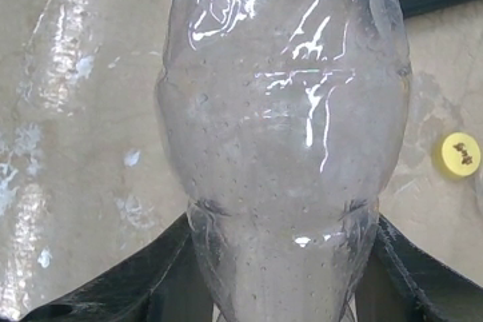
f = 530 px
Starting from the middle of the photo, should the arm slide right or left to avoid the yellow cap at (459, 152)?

left

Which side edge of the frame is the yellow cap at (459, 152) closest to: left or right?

right

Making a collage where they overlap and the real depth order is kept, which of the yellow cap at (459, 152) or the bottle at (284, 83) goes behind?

the yellow cap

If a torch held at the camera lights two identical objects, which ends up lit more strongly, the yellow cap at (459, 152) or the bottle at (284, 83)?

the bottle

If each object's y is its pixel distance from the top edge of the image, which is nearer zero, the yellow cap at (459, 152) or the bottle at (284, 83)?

the bottle

